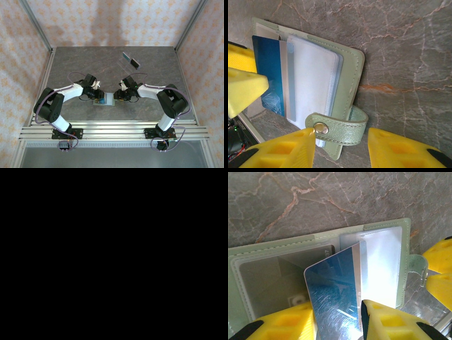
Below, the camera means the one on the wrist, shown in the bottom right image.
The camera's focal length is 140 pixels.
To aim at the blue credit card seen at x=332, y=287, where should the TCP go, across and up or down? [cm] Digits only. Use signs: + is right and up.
[-0.5, +1.7]
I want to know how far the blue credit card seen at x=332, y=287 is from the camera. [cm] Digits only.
8.6
